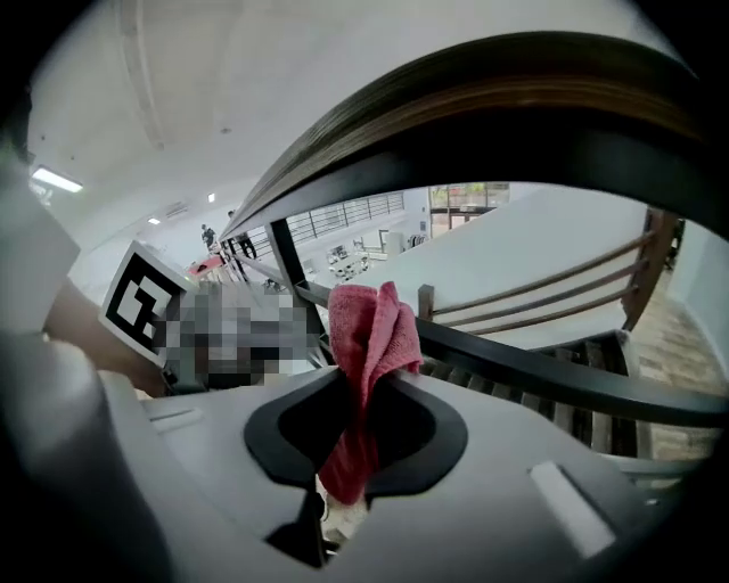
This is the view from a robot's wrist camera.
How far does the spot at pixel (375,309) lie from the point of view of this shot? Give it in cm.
Approximately 10.6 cm.
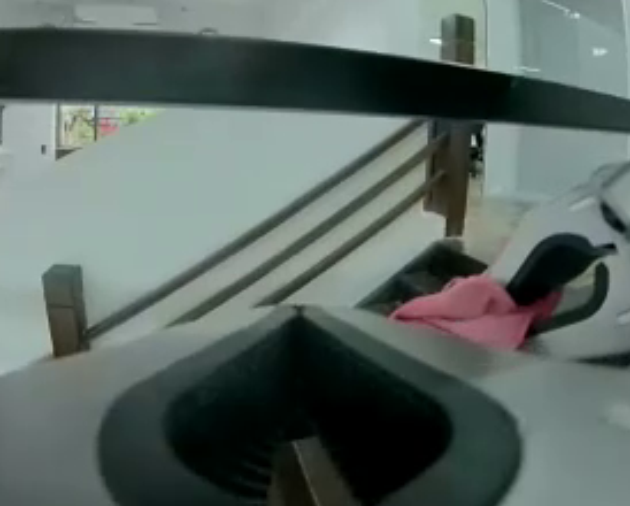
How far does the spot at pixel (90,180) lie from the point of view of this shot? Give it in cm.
Approximately 124.6 cm.
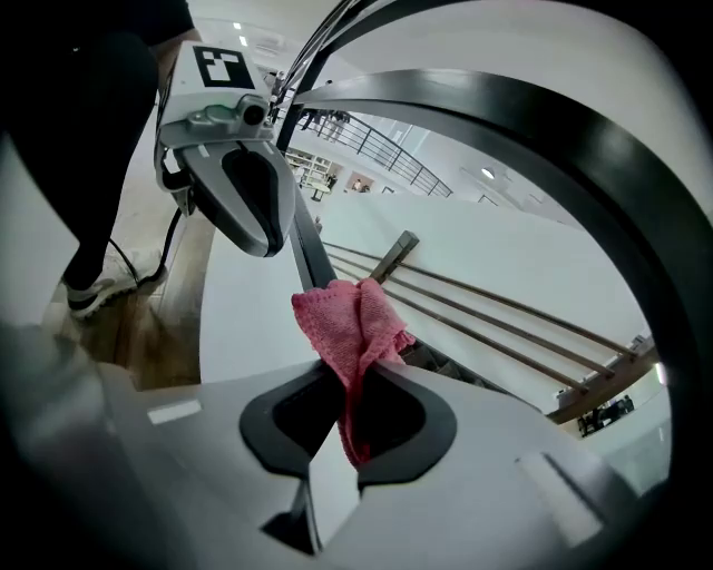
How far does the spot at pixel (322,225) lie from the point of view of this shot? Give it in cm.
Approximately 318.4 cm.
